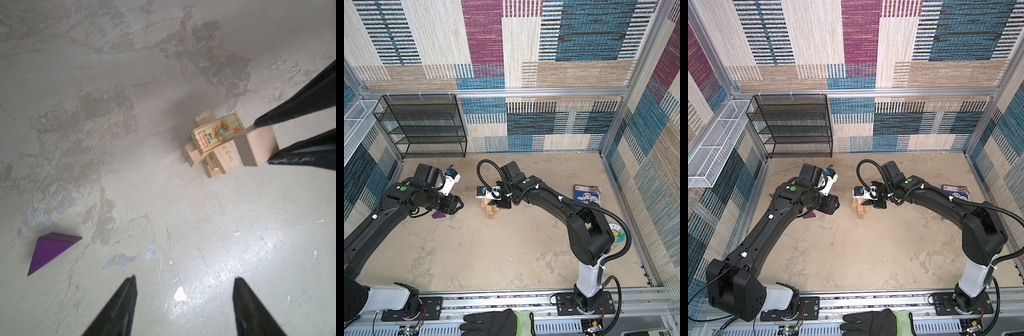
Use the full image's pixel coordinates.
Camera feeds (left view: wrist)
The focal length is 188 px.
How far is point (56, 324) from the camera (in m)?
0.235
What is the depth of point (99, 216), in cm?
26.3
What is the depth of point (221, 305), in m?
0.270
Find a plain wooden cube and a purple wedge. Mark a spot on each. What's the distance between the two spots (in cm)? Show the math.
Plain wooden cube: at (256, 147), depth ≈ 15.9 cm
Purple wedge: at (52, 253), depth ≈ 22.2 cm
Difference in the image plane ≈ 24.4 cm
Depth difference = 22.2 - 15.9 = 6.3 cm
Straight-line distance = √(difference in the image plane² + depth difference²) = √(24.4² + 6.3²) = 25.2 cm
